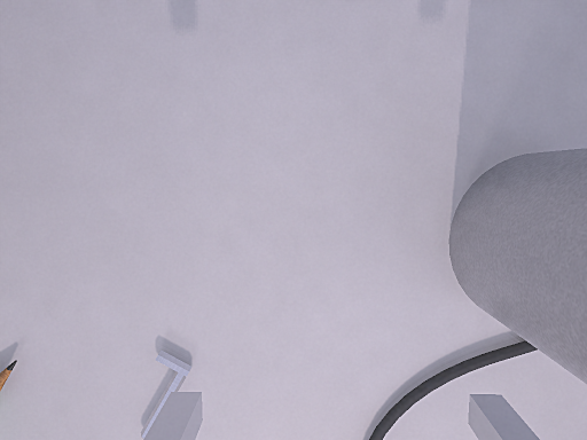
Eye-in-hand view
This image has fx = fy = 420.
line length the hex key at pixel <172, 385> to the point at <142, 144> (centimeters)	11.9
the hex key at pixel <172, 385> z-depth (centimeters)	21.0
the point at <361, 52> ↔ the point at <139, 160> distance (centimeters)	11.8
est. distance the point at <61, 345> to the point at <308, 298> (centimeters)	12.7
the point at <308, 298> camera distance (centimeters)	21.0
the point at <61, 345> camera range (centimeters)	21.3
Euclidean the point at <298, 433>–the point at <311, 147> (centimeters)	14.6
